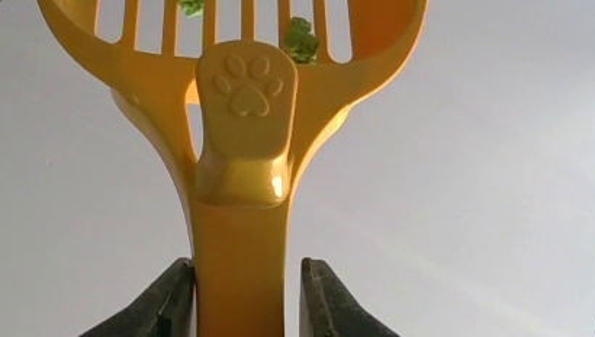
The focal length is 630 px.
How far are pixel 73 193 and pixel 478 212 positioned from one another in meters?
0.414

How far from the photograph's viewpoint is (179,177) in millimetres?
133

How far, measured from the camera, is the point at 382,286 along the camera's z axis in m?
0.640

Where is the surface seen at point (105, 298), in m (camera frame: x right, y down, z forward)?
(-0.175, 0.118, 0.563)

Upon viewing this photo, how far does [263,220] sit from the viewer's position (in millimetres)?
128

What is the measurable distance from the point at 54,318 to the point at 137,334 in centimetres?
50.7

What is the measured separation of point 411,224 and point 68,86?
35.9 cm

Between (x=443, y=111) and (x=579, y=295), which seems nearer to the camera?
(x=443, y=111)

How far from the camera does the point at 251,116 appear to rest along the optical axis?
121 mm

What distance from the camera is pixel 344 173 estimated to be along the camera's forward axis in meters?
0.626

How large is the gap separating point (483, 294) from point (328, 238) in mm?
193

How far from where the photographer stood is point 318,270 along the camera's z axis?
12.7cm

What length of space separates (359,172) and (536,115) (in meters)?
0.226

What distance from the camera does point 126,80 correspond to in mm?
138

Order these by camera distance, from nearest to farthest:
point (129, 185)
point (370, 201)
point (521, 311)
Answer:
point (129, 185) < point (370, 201) < point (521, 311)

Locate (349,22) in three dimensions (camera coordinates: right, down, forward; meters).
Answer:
(0.014, -0.041, 0.180)

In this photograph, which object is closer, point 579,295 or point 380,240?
point 380,240

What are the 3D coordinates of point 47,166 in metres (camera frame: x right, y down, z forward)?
(-0.221, -0.002, 0.549)

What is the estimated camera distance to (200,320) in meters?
0.119

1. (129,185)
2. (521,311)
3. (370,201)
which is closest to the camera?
(129,185)

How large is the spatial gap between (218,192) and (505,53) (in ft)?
2.067

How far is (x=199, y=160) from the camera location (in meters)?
0.126

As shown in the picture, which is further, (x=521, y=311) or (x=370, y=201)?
(x=521, y=311)
